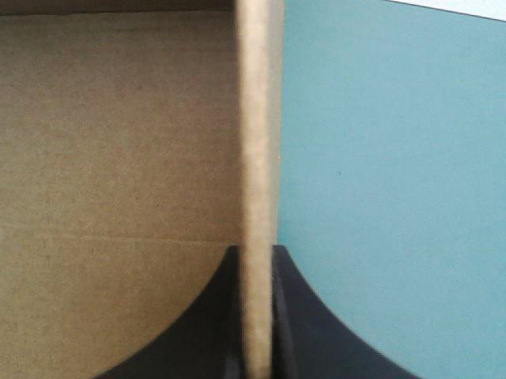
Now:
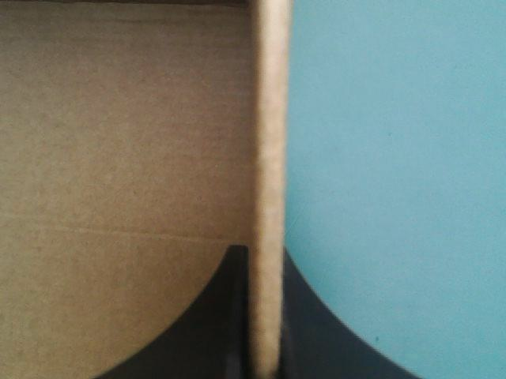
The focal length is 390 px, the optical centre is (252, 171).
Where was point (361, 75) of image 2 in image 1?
[315, 119]
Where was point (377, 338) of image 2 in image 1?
hidden
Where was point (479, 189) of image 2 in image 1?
[412, 223]
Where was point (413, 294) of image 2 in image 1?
[351, 315]
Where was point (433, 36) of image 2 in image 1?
[377, 89]
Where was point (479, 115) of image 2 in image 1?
[414, 158]
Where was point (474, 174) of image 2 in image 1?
[408, 209]
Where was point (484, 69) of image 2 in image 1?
[420, 118]
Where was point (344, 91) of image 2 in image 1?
[299, 133]
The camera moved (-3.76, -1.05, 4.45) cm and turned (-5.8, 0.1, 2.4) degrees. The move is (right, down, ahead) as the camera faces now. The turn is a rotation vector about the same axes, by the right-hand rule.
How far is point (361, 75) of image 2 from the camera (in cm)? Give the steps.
Same point in image 1: (315, 119)
Lens distortion: small
With the camera's turn undone = (315, 119) rotated by (5.8, -0.1, -2.4) degrees = (312, 76)
Parallax in x = 312 − 361 = -49 px
Pixels from centre = 312 − 252 = 60 px
Depth = (focal length × move right − pixels from centre × move ahead) ÷ parallax = (390 × (-3.76) − 60 × 4.45) ÷ (-49) = (-1466.4 − 267) ÷ (-49) = -1733.4 ÷ (-49) = 35.4 cm
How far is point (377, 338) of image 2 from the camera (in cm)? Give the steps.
Same point in image 1: hidden, so can't triangulate
Estimated depth ≈ 30.9 cm
